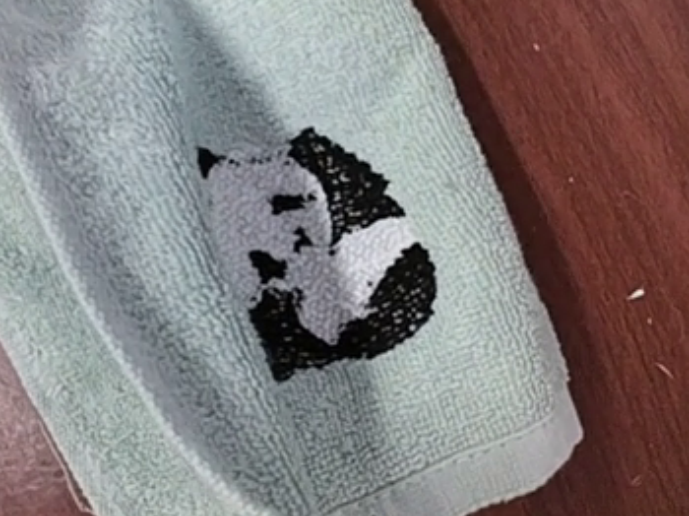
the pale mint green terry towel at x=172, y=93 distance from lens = 14.2 centimeters
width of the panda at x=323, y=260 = 4.0 centimeters
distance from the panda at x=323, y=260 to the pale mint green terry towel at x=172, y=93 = 4.9 centimeters
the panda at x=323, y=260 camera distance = 14.5 centimeters
